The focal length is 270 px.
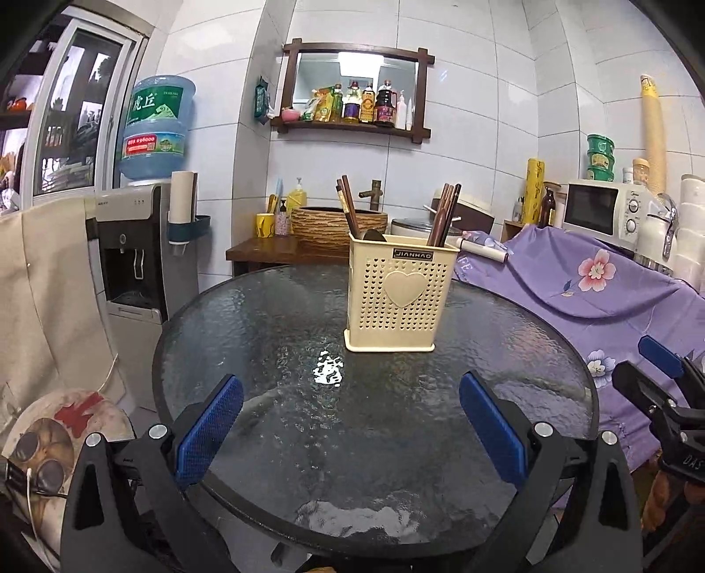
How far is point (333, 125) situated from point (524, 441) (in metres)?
1.323

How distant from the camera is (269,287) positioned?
22.99 inches

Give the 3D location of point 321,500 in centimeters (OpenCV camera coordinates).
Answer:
(-2.4, 15.7, 16.4)

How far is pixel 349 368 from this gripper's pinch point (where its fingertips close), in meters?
0.215

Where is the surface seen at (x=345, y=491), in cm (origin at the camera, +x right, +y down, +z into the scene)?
(-0.5, 15.5, 17.5)

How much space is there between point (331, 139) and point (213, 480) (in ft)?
4.445

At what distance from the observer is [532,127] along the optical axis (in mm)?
1076

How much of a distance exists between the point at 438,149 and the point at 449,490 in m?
1.394

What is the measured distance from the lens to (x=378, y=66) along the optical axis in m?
1.009

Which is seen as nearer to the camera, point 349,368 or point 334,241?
point 349,368

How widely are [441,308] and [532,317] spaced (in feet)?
1.171

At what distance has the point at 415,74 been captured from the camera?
1016mm

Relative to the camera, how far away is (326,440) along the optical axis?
0.742 feet

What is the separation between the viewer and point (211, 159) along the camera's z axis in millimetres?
822

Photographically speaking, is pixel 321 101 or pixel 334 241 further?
pixel 321 101

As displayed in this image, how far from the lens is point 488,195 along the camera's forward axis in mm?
1249

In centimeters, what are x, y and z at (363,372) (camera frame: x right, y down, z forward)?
(1.4, 9.5, 33.2)

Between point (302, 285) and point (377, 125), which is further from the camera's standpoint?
point (377, 125)

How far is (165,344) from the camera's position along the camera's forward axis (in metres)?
0.328

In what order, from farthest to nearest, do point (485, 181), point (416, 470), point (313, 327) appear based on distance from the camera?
point (485, 181) > point (313, 327) > point (416, 470)

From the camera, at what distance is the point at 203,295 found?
506mm

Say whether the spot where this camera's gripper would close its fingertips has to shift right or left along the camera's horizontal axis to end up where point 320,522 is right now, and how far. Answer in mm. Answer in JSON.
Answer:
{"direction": "left", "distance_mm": 22}

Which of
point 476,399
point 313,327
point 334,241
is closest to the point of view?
point 476,399

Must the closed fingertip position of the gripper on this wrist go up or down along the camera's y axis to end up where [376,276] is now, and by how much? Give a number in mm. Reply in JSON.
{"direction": "up", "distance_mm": 60}

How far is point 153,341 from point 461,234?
1.200 metres

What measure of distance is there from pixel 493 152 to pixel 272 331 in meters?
1.428

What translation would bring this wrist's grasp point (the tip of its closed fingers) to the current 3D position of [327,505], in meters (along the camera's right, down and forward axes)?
(-0.018, 0.124, 0.030)
